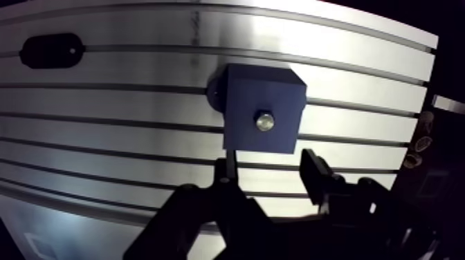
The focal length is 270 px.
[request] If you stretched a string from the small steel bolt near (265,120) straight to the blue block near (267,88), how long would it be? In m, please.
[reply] 0.030 m
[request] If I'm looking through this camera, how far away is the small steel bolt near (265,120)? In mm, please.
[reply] 247 mm
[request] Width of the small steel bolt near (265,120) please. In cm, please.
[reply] 1.7 cm
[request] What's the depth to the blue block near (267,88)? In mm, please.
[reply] 241 mm
